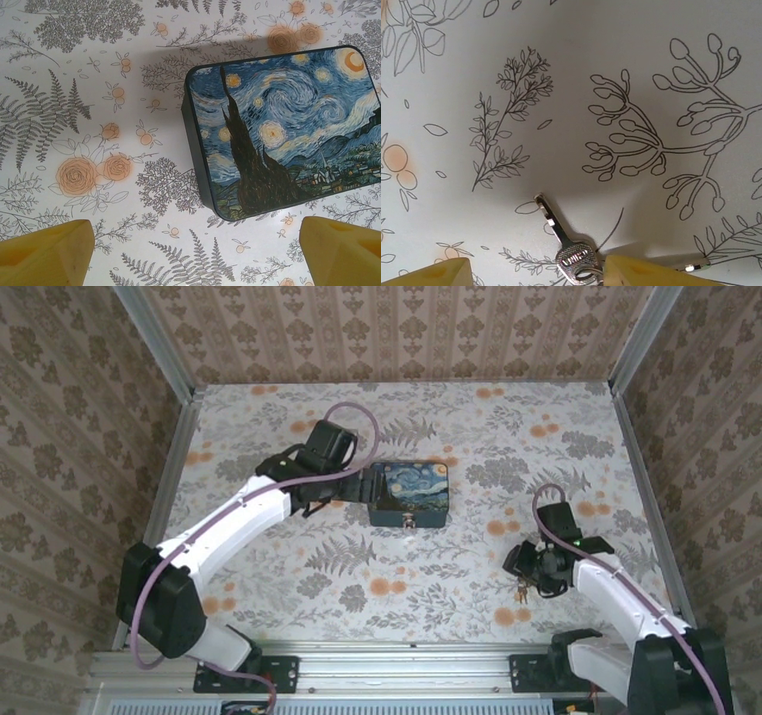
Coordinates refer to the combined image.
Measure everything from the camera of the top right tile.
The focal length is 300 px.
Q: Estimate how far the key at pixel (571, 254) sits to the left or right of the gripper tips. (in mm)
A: 12 to the right
